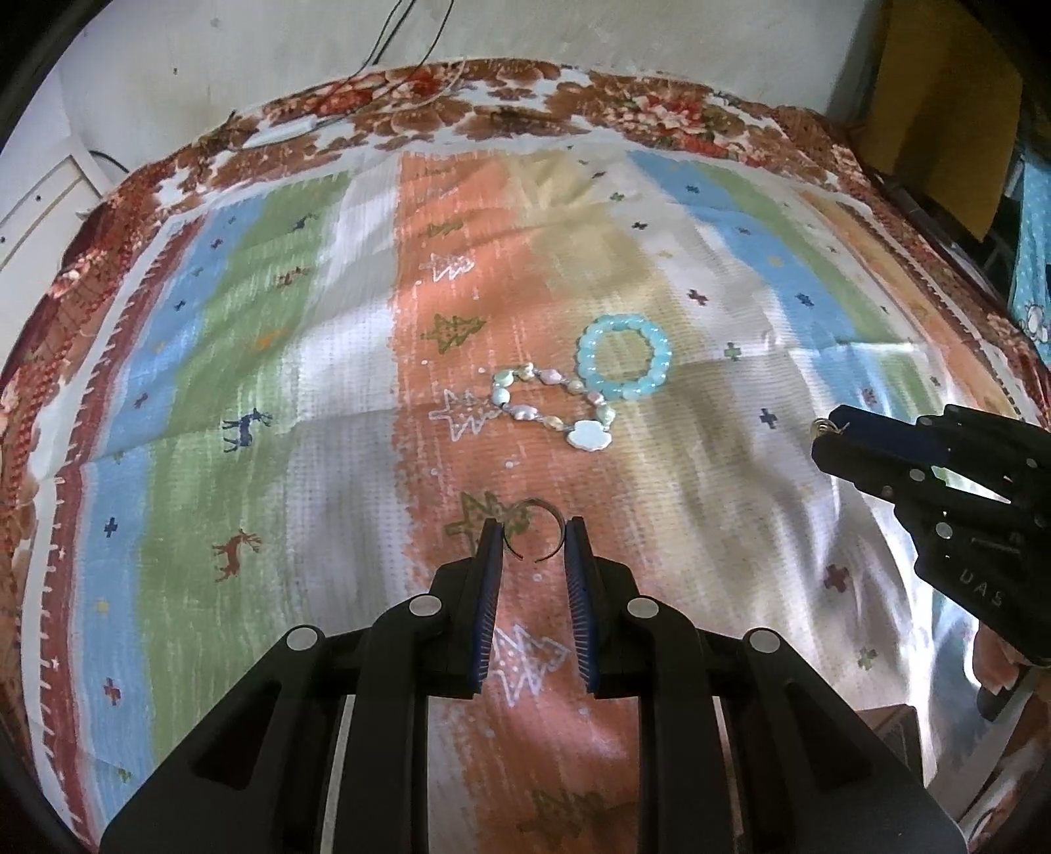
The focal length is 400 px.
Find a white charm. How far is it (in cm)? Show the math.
Pixel: (585, 437)
Edges: (566, 435), (611, 435)
Apparent size = 611 − 566 = 45 px
Physical size ≈ 2.5 cm
Depth = focal length × physical size / apparent size = 400 × 2.5 / 45 = 22.2 cm
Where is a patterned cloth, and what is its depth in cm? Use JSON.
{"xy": [253, 434], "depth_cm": 20.2}
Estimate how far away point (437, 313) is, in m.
0.265
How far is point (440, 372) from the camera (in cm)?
23.8
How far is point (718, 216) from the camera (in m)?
0.385
